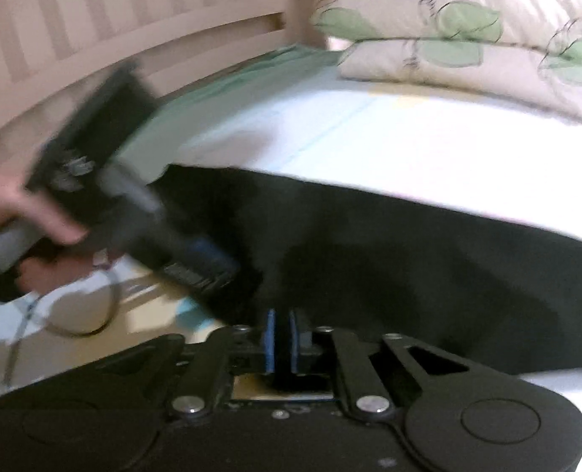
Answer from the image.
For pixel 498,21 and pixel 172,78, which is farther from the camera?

pixel 172,78

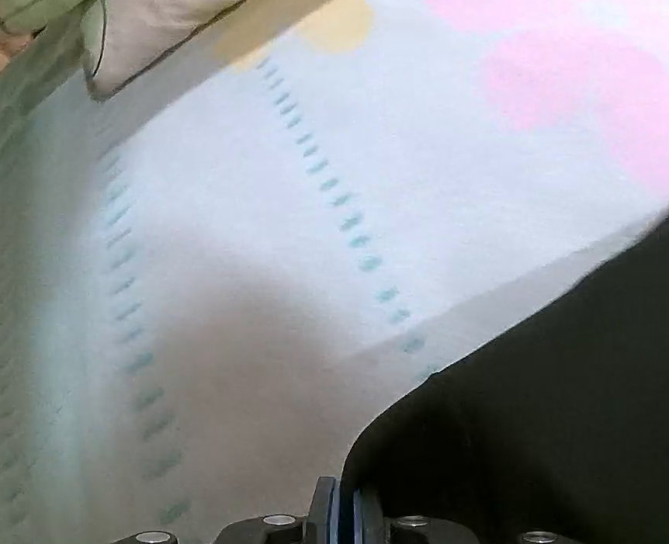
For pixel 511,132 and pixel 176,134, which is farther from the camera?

pixel 176,134

